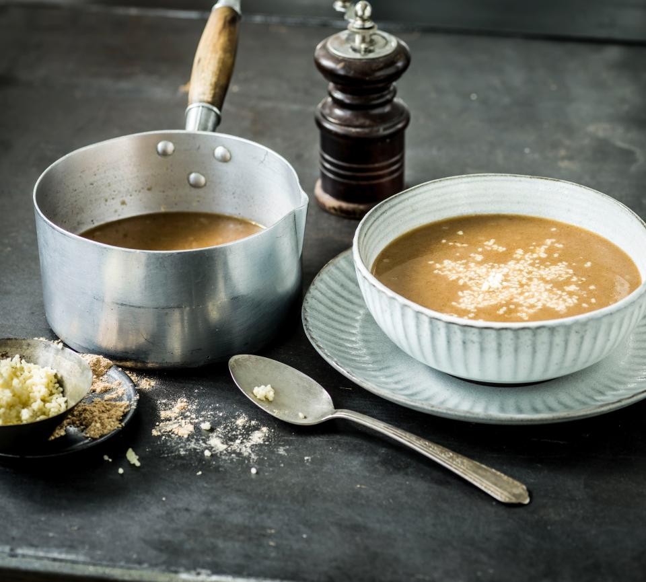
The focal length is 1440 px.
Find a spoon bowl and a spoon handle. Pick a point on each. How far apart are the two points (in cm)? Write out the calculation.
Spoon bowl: pixel (284, 387), depth: about 78.9 cm
Spoon handle: pixel (448, 459), depth: about 73.0 cm
Gap across the image: about 9.1 cm
Depth gap = 78.9 - 73.0 = 5.9 cm
Total distance = sqrt(gap across the image^2 + depth gap^2) = sqrt(9.1^2 + 5.9^2) = 10.8 cm
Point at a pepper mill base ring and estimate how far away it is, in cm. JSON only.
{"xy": [340, 204], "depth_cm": 99.0}
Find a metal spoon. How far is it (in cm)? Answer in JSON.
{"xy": [321, 409], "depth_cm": 77.2}
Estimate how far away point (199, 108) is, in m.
0.914
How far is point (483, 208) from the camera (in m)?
0.863
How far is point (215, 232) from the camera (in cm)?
91.7
